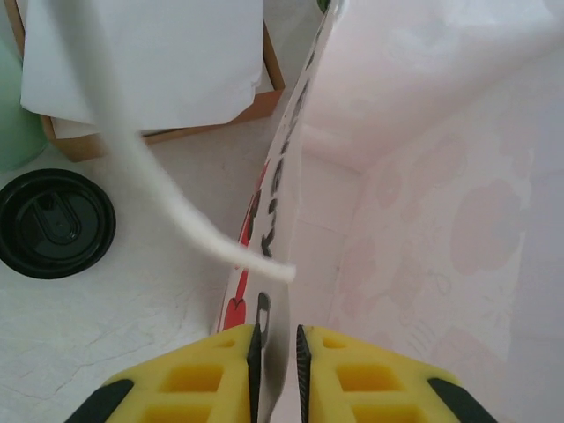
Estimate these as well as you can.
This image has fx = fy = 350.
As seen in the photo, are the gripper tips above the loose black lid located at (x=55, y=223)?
no
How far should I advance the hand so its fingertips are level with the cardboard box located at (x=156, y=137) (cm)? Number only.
25.5
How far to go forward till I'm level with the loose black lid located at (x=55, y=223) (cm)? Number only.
19.3
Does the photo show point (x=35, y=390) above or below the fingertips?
below
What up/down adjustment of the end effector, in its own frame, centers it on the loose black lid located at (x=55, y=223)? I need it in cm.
down 6.5
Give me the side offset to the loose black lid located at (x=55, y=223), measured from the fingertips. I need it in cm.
left 19.1
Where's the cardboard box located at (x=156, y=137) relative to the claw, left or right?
left
